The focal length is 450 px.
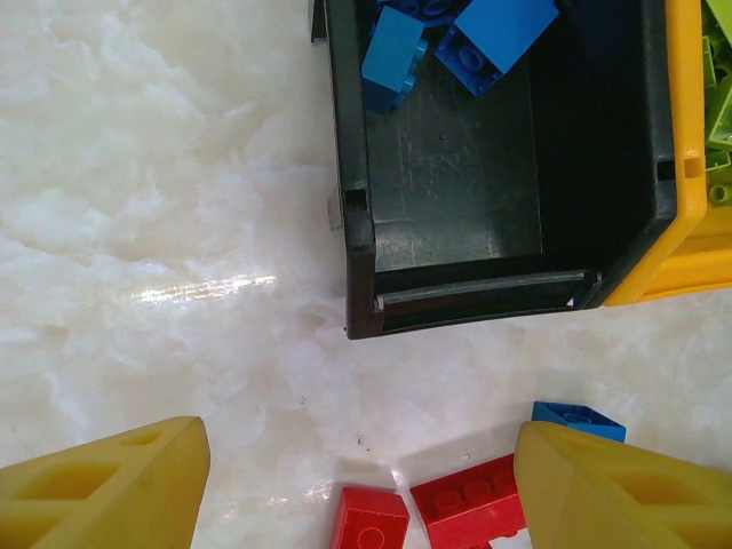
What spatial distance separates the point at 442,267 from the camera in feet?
0.75

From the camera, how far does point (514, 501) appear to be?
0.21 m

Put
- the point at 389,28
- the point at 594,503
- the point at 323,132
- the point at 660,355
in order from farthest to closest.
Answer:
the point at 660,355
the point at 323,132
the point at 389,28
the point at 594,503

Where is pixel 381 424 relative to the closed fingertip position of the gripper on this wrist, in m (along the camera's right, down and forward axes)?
(0.011, 0.042, 0.139)

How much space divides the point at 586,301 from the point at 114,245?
22.0 cm

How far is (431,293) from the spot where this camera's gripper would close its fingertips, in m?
0.10

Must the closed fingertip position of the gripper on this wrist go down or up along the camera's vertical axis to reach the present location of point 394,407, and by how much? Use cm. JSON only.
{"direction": "down", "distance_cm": 3.3}

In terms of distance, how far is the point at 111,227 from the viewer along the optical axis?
211 mm

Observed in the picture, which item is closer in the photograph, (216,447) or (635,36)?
(635,36)

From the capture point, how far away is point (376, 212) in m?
0.22

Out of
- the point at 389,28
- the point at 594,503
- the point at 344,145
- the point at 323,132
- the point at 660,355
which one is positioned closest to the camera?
the point at 594,503

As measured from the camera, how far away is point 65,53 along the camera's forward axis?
0.20 meters

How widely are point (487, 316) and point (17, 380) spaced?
0.22 meters

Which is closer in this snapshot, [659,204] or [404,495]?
[659,204]

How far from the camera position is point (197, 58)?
211mm

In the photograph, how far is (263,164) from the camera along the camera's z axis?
0.714 feet

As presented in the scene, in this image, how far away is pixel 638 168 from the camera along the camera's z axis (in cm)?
16.4

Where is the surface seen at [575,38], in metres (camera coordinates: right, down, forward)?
(0.093, -0.102, 0.190)

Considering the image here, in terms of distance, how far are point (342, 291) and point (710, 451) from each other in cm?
23.5

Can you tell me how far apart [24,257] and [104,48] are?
4.08 inches

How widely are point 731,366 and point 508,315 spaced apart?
0.16 meters

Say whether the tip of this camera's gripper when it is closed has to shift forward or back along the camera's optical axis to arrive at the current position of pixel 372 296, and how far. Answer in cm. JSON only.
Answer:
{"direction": "forward", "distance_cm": 7.8}

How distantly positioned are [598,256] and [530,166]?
6.4cm

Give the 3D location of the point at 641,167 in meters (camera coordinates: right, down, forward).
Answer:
(0.104, -0.041, 0.163)

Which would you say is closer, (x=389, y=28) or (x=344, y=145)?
(x=344, y=145)

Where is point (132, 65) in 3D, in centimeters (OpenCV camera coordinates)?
(-10.5, -9.9, 20.7)

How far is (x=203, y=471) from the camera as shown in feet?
0.30
